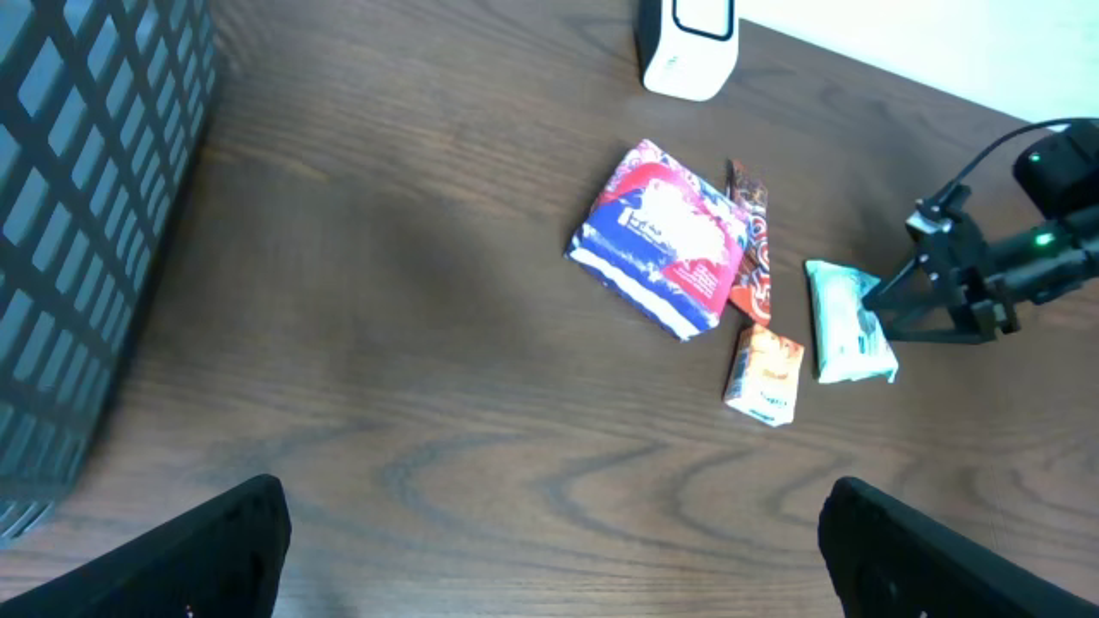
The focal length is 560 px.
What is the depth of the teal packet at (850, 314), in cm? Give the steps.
True size ~ 11.2 cm
Opposite edges: (845, 267), (859, 379)
Size in the image = sqrt((859 - 845)**2 + (379 - 267)**2) = 113 px
Depth = focal length * true size / size in the image = 560 * 11.2 / 113 = 55.5 cm
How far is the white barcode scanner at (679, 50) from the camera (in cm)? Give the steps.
True size ~ 9.5 cm
Opposite edges: (639, 50), (737, 50)
Size in the image = 737 - 639 = 98 px
Depth = focal length * true size / size in the image = 560 * 9.5 / 98 = 54.3 cm
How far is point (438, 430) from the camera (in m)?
0.391
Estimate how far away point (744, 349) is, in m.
0.491
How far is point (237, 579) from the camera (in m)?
0.083
